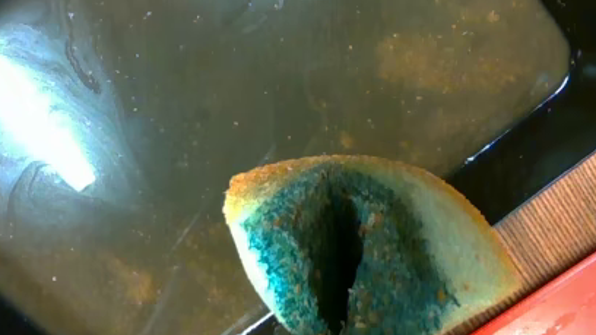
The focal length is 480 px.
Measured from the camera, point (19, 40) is 18.9 cm away.
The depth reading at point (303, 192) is 6.8 cm.
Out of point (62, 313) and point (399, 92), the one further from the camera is point (62, 313).
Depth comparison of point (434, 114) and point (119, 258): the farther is point (119, 258).
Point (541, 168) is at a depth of 15.5 cm.
